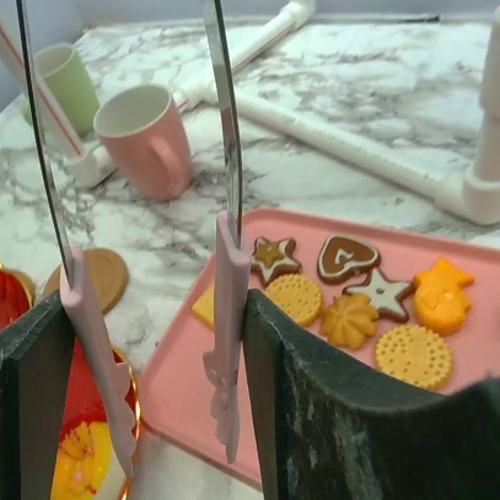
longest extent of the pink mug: 12.1 cm
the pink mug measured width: 7.6 cm
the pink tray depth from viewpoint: 37.8 cm
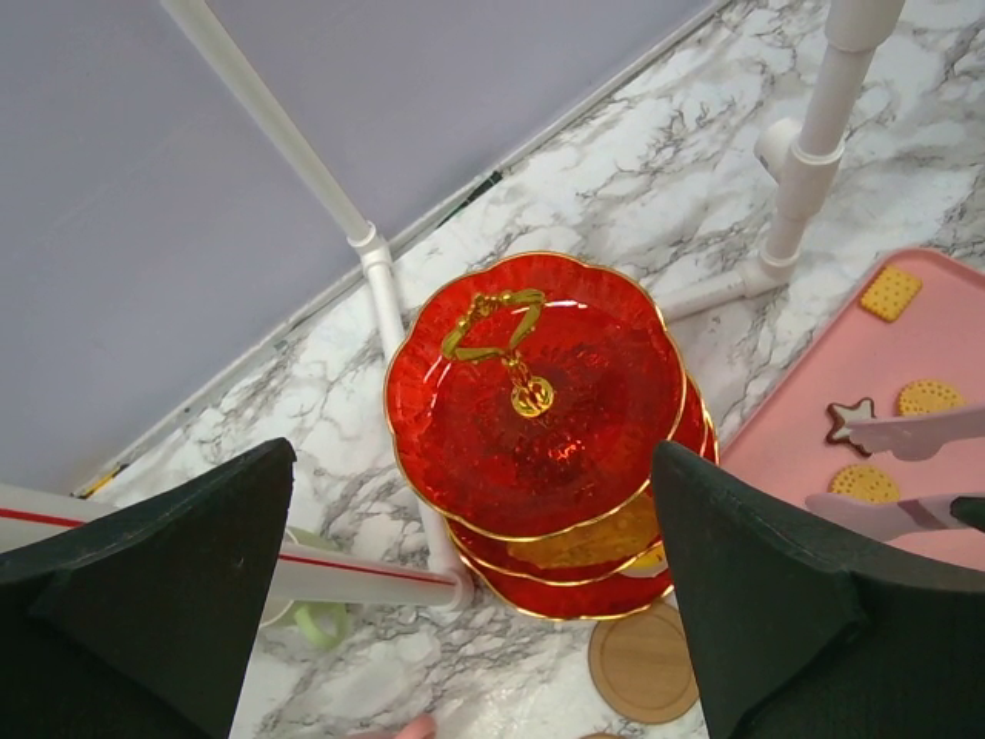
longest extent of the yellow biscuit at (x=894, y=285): 4.8 cm
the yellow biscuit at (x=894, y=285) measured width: 3.3 cm
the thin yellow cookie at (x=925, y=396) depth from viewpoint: 48.5 cm
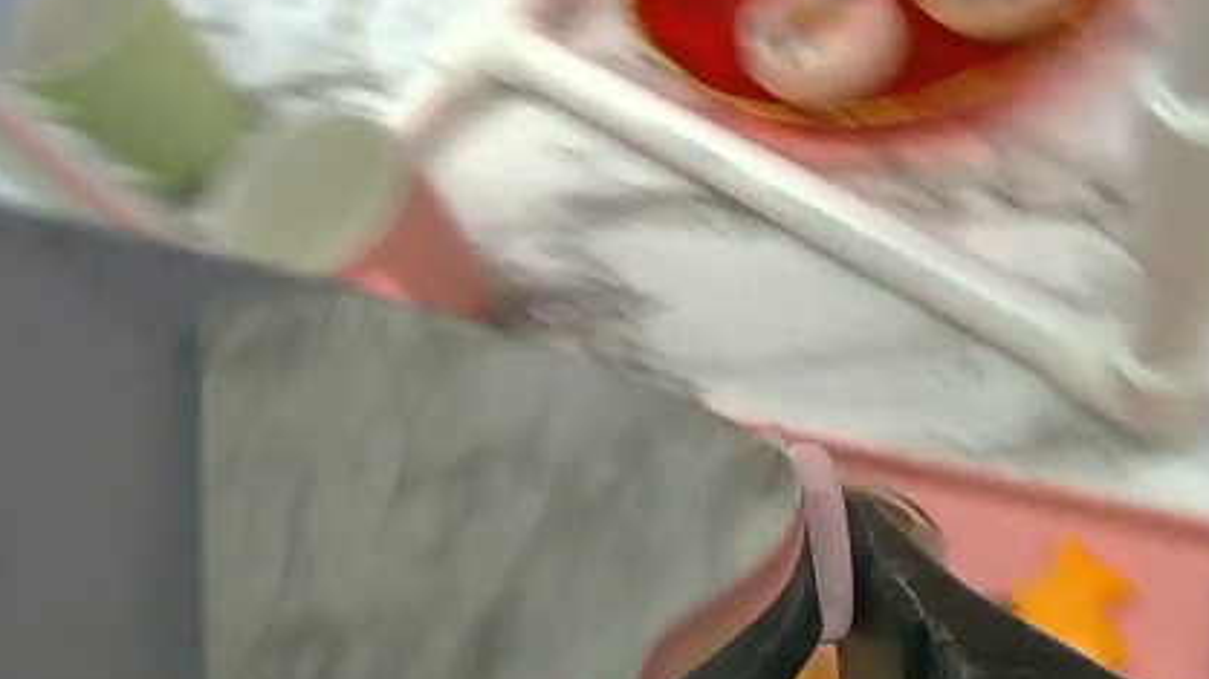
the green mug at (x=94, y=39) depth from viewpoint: 57.1 cm
